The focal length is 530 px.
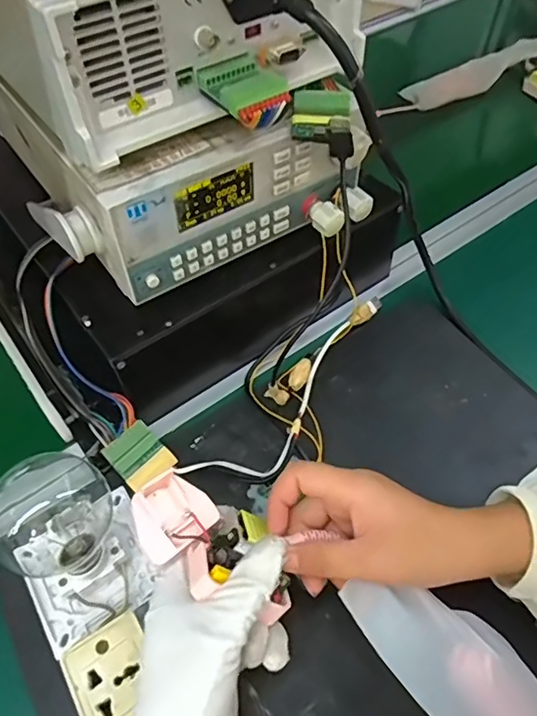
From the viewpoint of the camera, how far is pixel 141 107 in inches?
12.91

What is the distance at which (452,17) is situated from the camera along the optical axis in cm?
108.0

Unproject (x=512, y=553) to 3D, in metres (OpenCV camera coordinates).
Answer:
(0.143, 0.114, 0.310)

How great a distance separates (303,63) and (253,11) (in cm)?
5.7

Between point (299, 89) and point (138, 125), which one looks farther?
point (299, 89)

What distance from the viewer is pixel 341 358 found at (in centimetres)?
49.1

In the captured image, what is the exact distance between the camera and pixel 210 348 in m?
0.504

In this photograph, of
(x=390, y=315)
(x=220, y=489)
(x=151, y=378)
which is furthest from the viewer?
(x=390, y=315)

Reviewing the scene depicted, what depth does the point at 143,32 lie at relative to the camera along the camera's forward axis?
302 millimetres

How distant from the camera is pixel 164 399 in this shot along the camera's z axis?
476 mm

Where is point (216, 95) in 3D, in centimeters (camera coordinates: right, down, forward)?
(-3.2, -16.4, 33.1)

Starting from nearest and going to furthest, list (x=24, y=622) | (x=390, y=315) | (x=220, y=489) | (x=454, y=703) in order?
1. (x=454, y=703)
2. (x=24, y=622)
3. (x=220, y=489)
4. (x=390, y=315)

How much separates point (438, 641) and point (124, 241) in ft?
1.047

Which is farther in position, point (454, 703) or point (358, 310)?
point (358, 310)

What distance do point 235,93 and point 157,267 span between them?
126 mm

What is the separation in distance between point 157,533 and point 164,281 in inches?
7.01

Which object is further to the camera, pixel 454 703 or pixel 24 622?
pixel 24 622

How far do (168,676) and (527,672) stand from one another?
8.80 inches

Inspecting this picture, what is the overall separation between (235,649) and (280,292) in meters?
0.335

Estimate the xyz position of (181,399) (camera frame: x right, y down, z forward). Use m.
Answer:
(-0.079, 0.038, 0.483)

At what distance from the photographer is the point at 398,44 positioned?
3.408 feet

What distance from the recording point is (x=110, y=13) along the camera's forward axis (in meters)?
0.285

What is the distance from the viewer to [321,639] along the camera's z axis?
352mm
